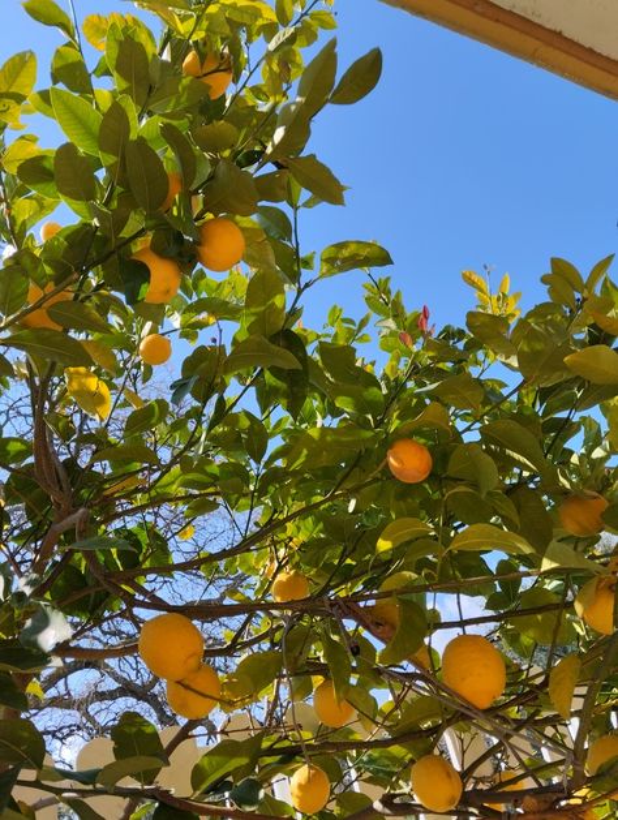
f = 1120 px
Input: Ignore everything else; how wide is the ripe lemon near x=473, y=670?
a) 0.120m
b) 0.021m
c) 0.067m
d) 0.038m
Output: c
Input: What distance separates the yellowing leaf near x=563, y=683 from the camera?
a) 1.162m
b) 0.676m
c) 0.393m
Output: a
